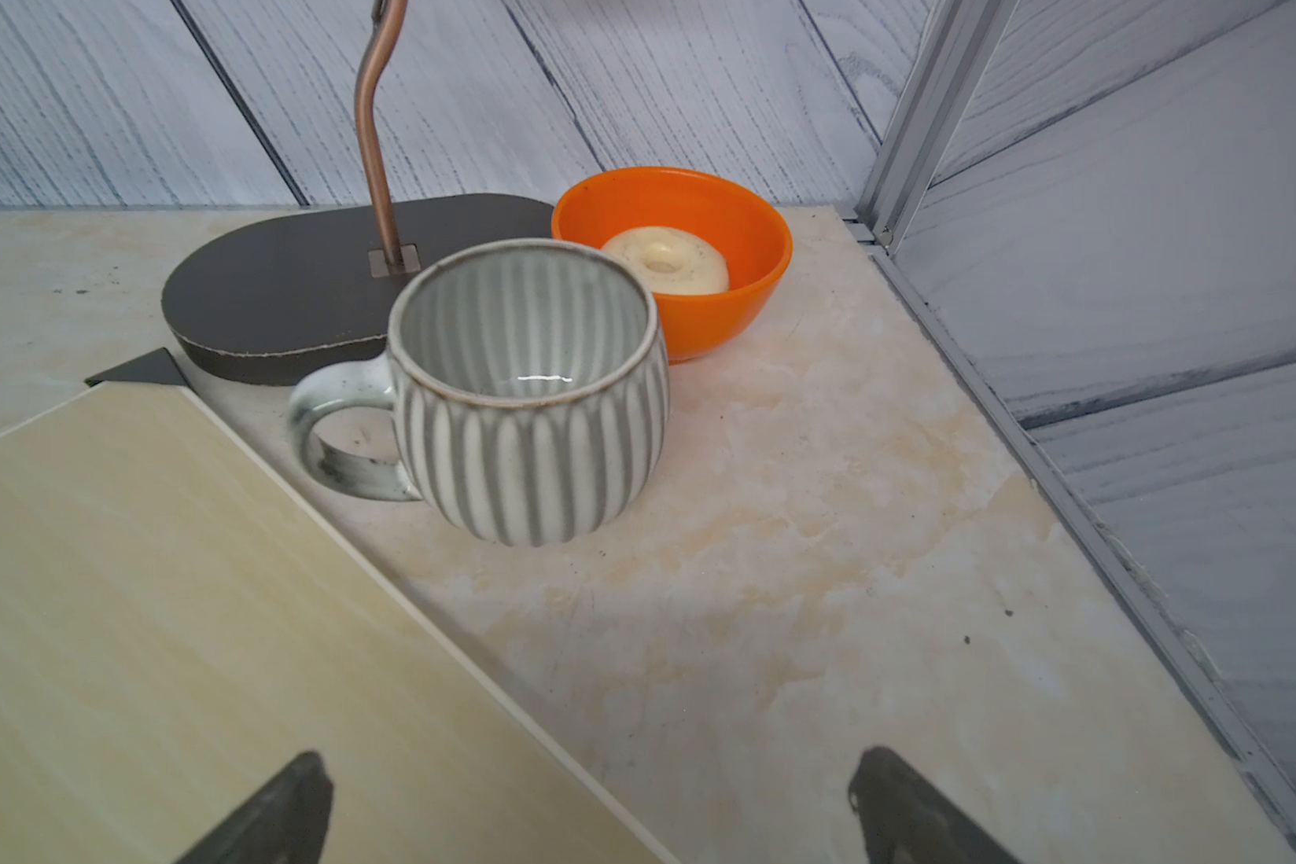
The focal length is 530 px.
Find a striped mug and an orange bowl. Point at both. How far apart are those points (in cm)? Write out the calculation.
Striped mug: pixel (528, 416), depth ≈ 14.2 cm
Orange bowl: pixel (747, 309), depth ≈ 24.1 cm
Offset in the image plane ≈ 10.1 cm
Depth offset = 24.1 - 14.2 = 9.9 cm
Straight-line distance = √(offset in the image plane² + depth offset²) = √(10.1² + 9.9²) = 14.1 cm
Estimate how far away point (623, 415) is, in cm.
15.1
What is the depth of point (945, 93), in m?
0.341
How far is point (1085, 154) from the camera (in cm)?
29.7
